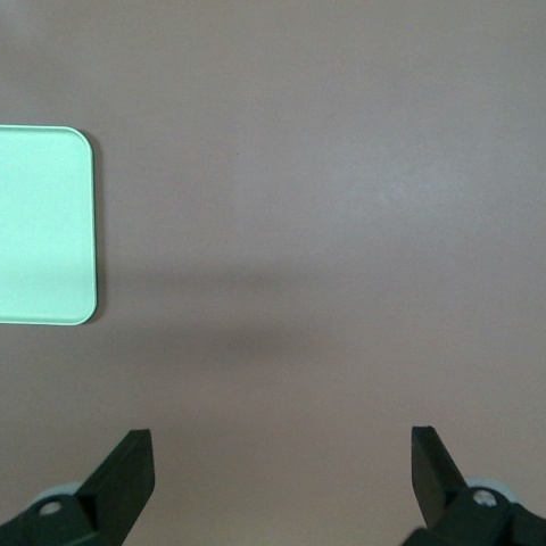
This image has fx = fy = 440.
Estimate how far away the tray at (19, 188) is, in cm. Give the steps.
Actual size ≈ 26.8 cm
Edges: (21, 126), (21, 323)
Size in pixels = 323 − 126 = 197 px
Distance = focal length × actual size / size in pixels = 440 × 26.8 / 197 = 59.9 cm
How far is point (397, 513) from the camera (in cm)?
64.3
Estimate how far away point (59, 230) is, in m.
0.60
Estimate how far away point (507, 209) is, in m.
0.58
